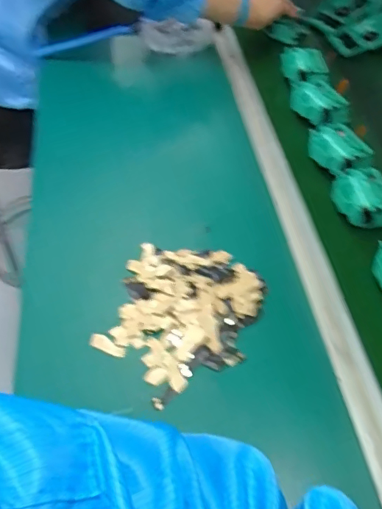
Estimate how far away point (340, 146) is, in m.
0.656
